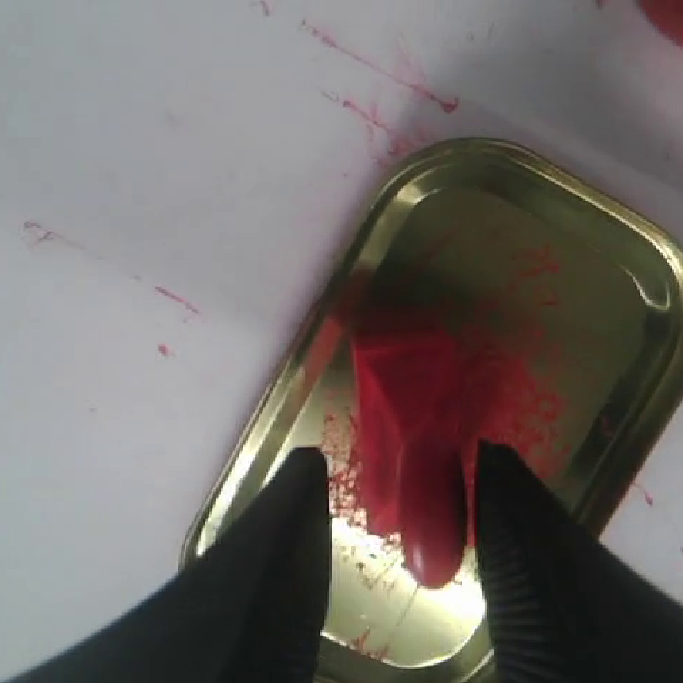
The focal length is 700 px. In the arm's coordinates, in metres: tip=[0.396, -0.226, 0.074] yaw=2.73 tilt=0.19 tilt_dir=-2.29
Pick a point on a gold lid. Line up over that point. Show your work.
Gold lid: at (679, 306)
Spot straight below the gripper: (400, 487)
Offset right in the image ≈ 0.068 m
Offset up in the image ≈ 0.024 m
Image right, in the arm's axes = (cos(yaw), sin(yaw)) = (cos(2.73), sin(2.73)) = (-0.916, 0.400)
Image up, in the arm's axes = (-sin(yaw), cos(yaw)) = (-0.400, -0.916)
Move = offset right * image right + offset up * image up = 0.068 * (-0.916, 0.400) + 0.024 * (-0.400, -0.916) = (-0.072, 0.005) m
Goal = tip + move = (0.396, -0.226) + (-0.072, 0.005) = (0.324, -0.221) m
Length of the move = sqrt((-0.072)^2 + 0.005^2) = 0.072 m
Already lined up (within 0.02 m)? 0.072 >= 0.02, so no
